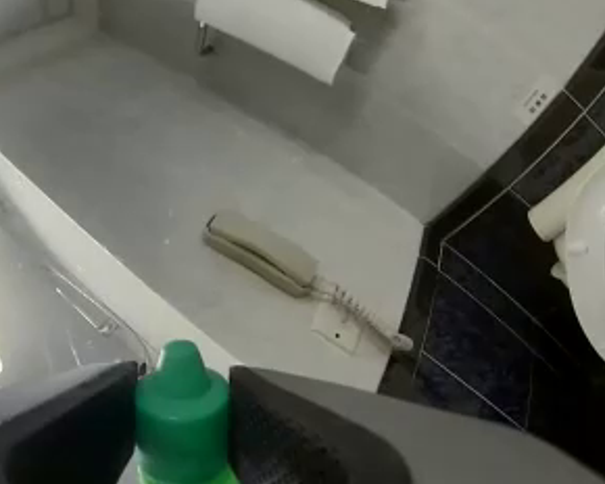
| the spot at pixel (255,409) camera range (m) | 0.092 |
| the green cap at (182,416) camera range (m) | 0.093 |
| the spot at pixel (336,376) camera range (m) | 0.579 |
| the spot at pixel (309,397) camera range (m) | 0.090 |
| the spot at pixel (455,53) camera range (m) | 0.588 |
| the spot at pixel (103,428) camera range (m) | 0.077 |
